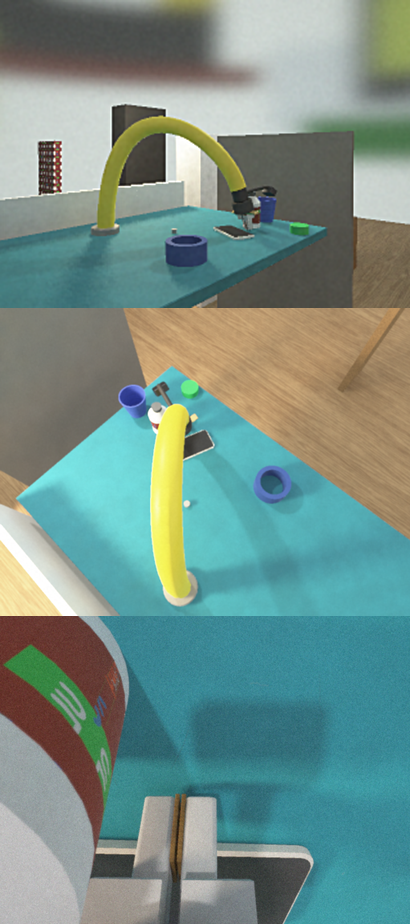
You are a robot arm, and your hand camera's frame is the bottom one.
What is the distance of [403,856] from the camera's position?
0.184 m

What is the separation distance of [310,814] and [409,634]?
84mm

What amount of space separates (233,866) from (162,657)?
10.3 centimetres

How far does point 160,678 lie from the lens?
11.3 centimetres

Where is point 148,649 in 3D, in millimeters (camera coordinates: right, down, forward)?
(-19, -39, 107)

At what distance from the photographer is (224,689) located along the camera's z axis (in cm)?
11.8

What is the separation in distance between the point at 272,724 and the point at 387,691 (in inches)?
1.80

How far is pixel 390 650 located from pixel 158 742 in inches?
3.56

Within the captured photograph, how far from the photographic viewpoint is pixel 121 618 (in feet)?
0.333

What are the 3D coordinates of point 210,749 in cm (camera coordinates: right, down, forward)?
(0.2, -0.8, 13.1)

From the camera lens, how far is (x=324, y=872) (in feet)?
0.606

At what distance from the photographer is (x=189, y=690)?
11.7cm

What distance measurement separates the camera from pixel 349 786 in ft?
0.493

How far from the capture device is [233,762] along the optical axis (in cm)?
13.6

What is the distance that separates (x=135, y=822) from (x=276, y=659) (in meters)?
0.090

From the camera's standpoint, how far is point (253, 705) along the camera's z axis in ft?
0.402

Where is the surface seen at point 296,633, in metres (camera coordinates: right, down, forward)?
(0.031, -0.046, 0.110)
